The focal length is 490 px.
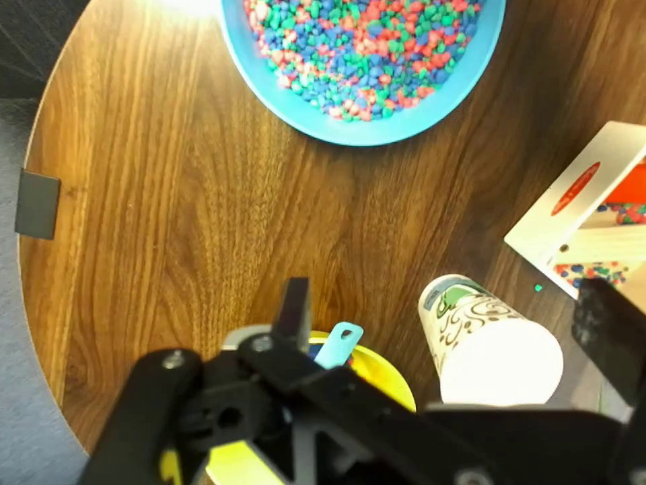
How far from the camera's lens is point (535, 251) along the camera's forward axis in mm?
384

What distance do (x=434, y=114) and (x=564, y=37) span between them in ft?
0.48

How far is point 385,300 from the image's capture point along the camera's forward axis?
441 millimetres

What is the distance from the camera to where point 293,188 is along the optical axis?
1.309 ft

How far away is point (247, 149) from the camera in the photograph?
385 mm

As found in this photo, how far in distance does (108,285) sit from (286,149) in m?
0.18

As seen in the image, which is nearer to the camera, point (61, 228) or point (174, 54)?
point (174, 54)

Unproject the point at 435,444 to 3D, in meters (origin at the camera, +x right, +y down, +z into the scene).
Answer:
(0.017, 0.031, 0.074)

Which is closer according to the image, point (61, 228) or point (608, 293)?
point (608, 293)

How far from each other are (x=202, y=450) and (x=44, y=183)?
0.33 m

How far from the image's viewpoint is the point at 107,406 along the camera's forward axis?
0.45 m

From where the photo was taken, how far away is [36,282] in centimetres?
40.5

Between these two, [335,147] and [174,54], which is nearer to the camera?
[174,54]

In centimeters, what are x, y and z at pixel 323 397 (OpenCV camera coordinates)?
(0.0, 2.8, 8.9)

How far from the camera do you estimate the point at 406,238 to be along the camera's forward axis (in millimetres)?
423

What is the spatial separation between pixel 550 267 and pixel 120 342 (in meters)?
0.37

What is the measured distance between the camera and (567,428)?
0.09m
